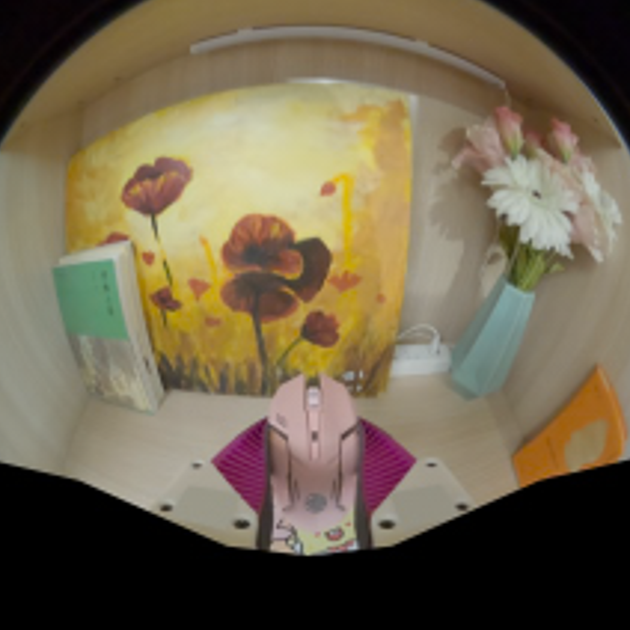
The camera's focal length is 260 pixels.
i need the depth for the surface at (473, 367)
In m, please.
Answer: 0.309 m.
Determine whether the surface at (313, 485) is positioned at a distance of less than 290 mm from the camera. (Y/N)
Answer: Y.
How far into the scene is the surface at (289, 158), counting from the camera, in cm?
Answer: 22.7 cm.
